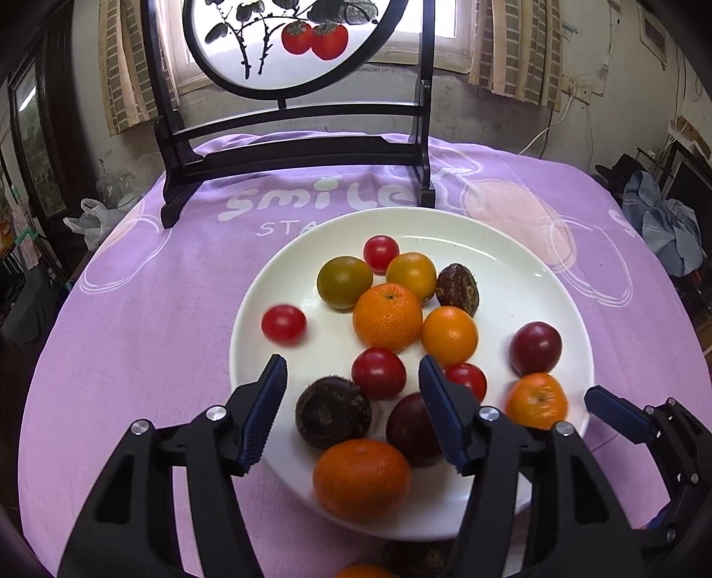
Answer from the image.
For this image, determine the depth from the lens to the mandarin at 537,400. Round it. about 12 centimeters
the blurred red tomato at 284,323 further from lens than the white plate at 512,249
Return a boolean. false
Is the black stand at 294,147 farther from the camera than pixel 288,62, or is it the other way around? the black stand at 294,147
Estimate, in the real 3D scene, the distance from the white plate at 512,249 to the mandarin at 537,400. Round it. about 14 centimeters
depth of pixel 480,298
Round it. about 21 centimeters
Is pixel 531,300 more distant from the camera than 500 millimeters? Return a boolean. false
